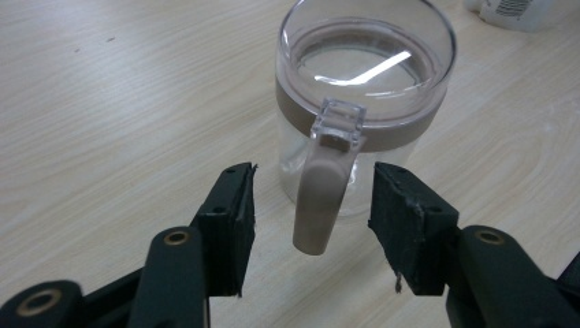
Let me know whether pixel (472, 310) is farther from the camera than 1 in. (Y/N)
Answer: Y
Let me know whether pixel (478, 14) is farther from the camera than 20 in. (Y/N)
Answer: N
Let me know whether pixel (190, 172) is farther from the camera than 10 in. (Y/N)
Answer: N
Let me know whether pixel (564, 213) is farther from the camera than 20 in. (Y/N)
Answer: N
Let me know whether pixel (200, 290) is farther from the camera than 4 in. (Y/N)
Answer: N
